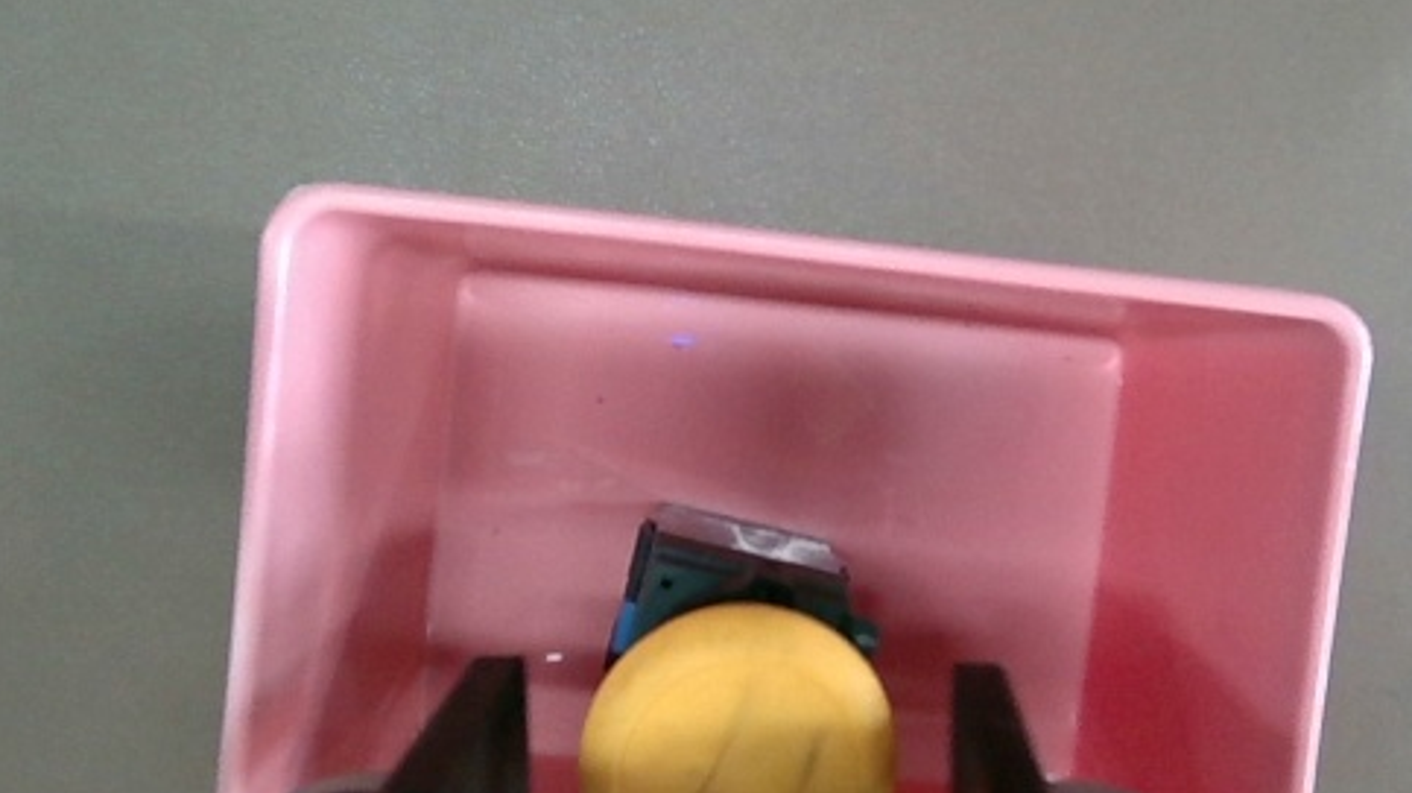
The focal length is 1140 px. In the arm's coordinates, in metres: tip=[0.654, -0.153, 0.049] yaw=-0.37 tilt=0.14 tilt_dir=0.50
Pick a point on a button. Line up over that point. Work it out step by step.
Button: pixel (738, 765)
Going straight down, the gripper lands at: (745, 721)
Error right in the image ≈ -0.002 m
Error up in the image ≈ 0.006 m, ignoring height (the point only appears below the landing spot because of the viewpoint)
Image right, in the arm's axes = (cos(yaw), sin(yaw)) = (cos(-0.37), sin(-0.37)) = (0.932, -0.362)
Image up, in the arm's axes = (-sin(yaw), cos(yaw)) = (0.362, 0.932)
Move = error right × image right + error up × image up = -0.002 × (0.932, -0.362) + 0.006 × (0.362, 0.932) = (0.000, 0.006) m
Goal = tip + move = (0.654, -0.153) + (0.000, 0.006) = (0.654, -0.147) m
Distance to move = √(0.000² + 0.006²) = 0.006 m
Lined up before the move (within 0.02 m)? 0.006 < 0.02, so yes
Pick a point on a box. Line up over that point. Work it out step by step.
Box: pixel (349, 481)
Going straight down, the gripper lands at: (745, 721)
Error right in the image ≈ -0.056 m
Error up in the image ≈ 0.036 m
Image right, in the arm's axes = (cos(yaw), sin(yaw)) = (cos(-0.37), sin(-0.37)) = (0.932, -0.362)
Image up, in the arm's axes = (-sin(yaw), cos(yaw)) = (0.362, 0.932)
Move = error right × image right + error up × image up = -0.056 × (0.932, -0.362) + 0.036 × (0.362, 0.932) = (-0.039, 0.054) m
Goal = tip + move = (0.654, -0.153) + (-0.039, 0.054) = (0.615, -0.099) m
Distance to move = √((-0.039)² + 0.054²) = 0.067 m
Lined up before the move (within 0.02 m)? 0.067 ≥ 0.02, so no
